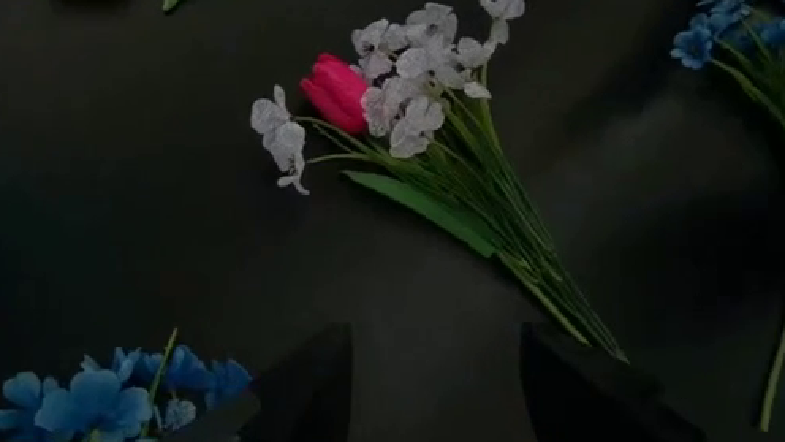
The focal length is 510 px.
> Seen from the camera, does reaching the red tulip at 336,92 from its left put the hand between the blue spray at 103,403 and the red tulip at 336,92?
Yes
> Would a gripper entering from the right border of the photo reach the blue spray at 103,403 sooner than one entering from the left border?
No
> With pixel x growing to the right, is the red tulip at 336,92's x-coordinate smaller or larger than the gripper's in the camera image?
Smaller
